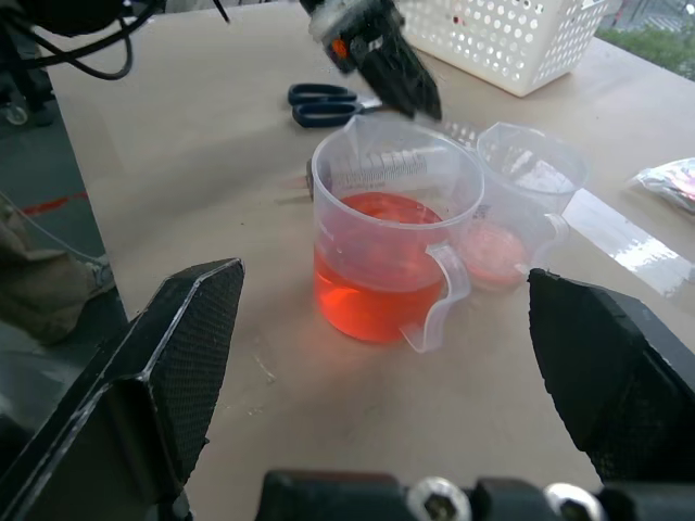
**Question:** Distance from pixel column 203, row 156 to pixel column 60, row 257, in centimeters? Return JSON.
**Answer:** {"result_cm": 65.1}

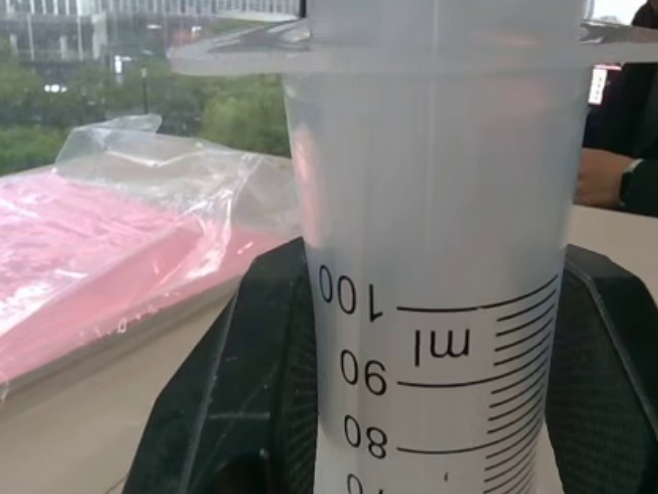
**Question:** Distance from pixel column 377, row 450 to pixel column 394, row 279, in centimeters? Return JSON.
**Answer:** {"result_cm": 2.5}

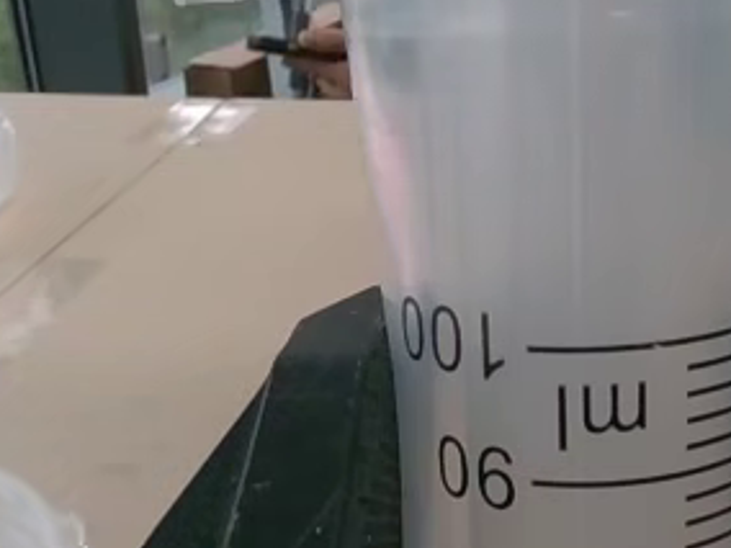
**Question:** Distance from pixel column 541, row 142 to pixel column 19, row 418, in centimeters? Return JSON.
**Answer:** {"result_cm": 30.1}

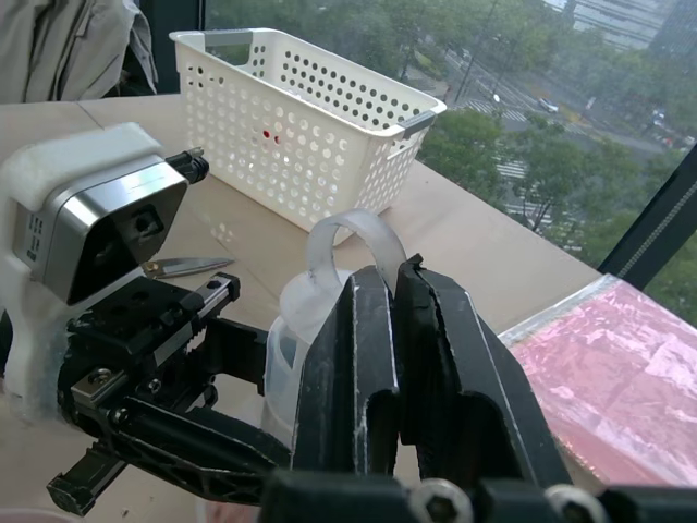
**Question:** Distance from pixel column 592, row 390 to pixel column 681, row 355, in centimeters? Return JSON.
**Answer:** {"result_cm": 15.1}

